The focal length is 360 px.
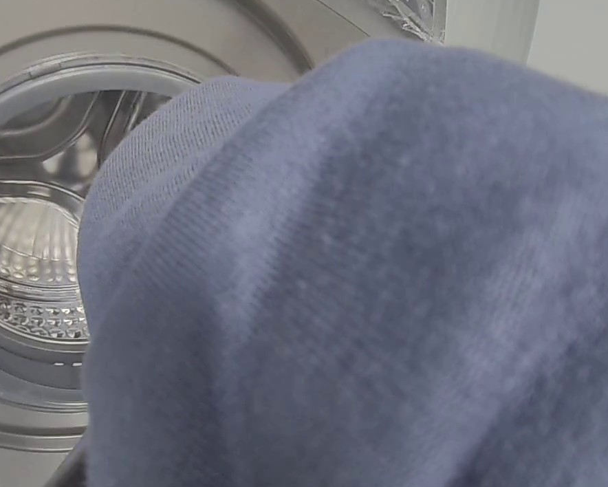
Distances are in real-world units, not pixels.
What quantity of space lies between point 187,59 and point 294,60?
0.09 metres

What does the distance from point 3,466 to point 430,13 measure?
0.67 meters

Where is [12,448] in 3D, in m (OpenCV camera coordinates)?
(-0.270, 0.220, 0.258)

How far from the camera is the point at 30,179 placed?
0.41 m

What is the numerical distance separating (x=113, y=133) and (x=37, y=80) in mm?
320

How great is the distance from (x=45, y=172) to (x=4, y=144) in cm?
7.4

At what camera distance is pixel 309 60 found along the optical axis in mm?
275

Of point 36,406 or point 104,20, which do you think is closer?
point 104,20

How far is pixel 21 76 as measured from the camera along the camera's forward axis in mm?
147

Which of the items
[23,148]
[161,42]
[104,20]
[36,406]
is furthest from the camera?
[23,148]

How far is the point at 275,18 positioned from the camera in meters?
0.24

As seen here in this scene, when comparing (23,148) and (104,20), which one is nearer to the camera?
(104,20)

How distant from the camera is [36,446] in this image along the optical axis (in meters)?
0.28

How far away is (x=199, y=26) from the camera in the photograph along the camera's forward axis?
0.21 meters

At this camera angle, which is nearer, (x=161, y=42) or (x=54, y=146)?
(x=161, y=42)

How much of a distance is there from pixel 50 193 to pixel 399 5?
513mm

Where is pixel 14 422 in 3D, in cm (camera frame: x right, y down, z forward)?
(-25.8, 18.5, 25.3)

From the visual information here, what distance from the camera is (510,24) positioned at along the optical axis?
1.76m

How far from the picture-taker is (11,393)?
0.784 feet

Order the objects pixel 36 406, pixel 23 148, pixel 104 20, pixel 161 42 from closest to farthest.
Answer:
pixel 104 20
pixel 161 42
pixel 36 406
pixel 23 148

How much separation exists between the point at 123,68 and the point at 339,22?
0.19m

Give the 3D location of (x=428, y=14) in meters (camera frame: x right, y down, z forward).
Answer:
(0.147, -0.237, 0.341)

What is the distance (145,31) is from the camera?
190 millimetres
